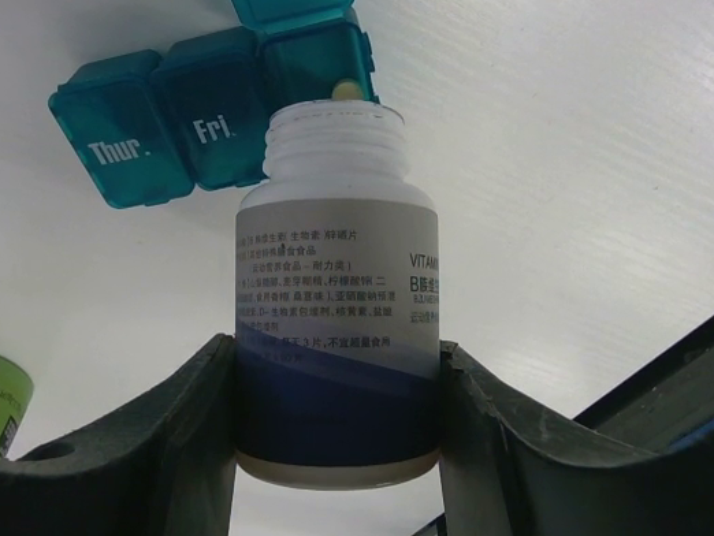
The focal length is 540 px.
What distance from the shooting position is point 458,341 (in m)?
0.25

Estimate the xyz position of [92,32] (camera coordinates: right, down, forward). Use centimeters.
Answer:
(-7.4, -6.6, 15.0)

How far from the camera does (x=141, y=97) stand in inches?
5.61

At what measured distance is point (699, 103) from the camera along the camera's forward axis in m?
0.18

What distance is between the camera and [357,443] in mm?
107

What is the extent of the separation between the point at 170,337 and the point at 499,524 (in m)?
0.19

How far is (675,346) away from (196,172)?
0.24 meters

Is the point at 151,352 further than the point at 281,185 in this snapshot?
Yes

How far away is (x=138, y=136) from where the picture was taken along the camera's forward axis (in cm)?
15.0

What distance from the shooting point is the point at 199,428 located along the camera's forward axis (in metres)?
0.09

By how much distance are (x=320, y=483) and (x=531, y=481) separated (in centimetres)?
5.3

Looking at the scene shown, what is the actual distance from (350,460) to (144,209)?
5.03 inches

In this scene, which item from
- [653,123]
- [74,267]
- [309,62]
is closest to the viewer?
[309,62]

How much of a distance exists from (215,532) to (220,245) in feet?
0.39

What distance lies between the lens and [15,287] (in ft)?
0.70

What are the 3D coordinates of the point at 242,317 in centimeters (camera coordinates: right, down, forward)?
(-2.6, 1.1, 12.0)

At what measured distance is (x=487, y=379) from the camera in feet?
0.35

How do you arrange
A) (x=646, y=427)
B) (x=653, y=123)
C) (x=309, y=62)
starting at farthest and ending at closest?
(x=646, y=427) > (x=653, y=123) > (x=309, y=62)

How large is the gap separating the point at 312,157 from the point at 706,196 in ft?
0.55

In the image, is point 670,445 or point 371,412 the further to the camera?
point 670,445

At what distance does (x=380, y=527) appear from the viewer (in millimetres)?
396

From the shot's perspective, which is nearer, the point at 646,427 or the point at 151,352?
the point at 151,352

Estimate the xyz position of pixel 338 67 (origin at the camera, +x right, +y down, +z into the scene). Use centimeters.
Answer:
(-0.5, -5.3, 14.2)
